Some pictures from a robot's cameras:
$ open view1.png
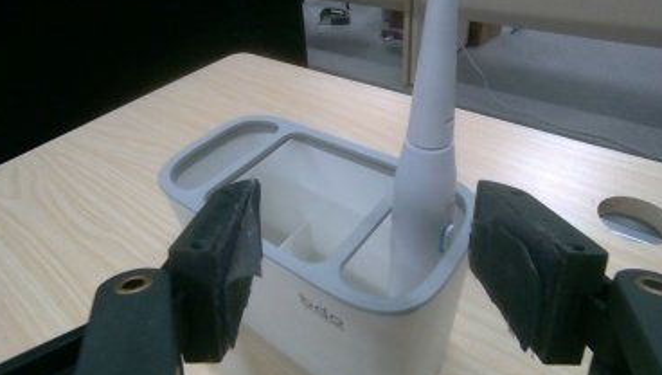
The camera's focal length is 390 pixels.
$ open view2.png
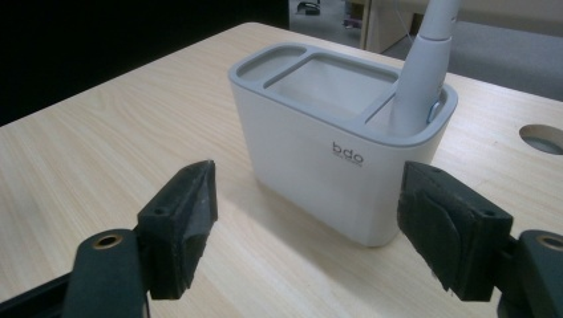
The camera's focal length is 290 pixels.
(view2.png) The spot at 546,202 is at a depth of 9.6 inches.
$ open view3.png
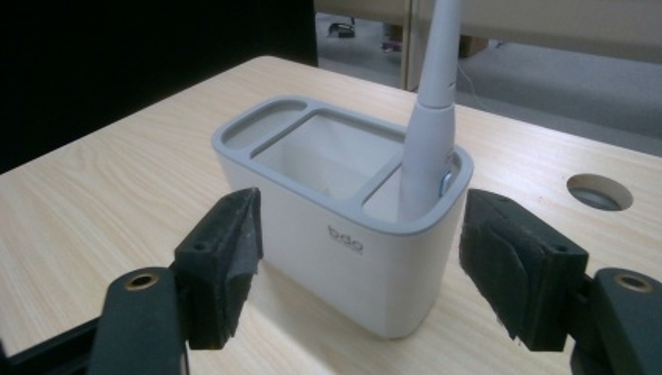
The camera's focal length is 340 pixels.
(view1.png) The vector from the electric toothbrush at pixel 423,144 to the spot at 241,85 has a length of 16.8 inches.
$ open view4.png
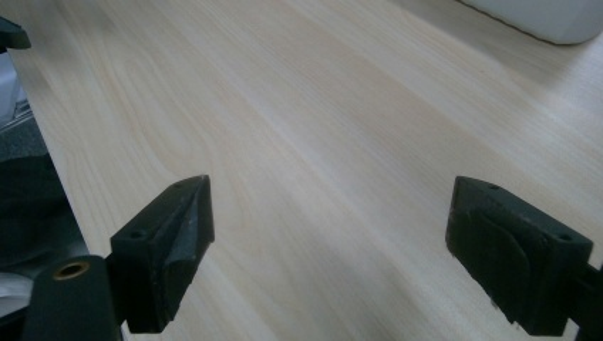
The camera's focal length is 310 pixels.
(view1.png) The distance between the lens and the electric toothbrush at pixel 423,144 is 5.0 inches.
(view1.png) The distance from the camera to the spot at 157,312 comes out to 2.3 inches.
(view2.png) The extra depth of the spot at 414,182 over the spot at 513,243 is 0.9 inches.
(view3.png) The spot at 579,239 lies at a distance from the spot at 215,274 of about 11.7 inches.
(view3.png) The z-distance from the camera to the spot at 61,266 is 11.3 inches.
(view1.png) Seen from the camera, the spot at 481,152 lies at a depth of 14.3 inches.
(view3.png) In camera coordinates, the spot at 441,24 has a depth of 4.9 inches.
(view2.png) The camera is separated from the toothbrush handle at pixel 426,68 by 5.9 inches.
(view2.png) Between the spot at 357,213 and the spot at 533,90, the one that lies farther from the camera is the spot at 533,90.
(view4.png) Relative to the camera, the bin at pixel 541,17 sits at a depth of 7.5 inches.
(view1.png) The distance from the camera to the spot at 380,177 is 7.7 inches.
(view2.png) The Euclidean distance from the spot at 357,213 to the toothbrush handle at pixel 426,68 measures 4.0 inches.
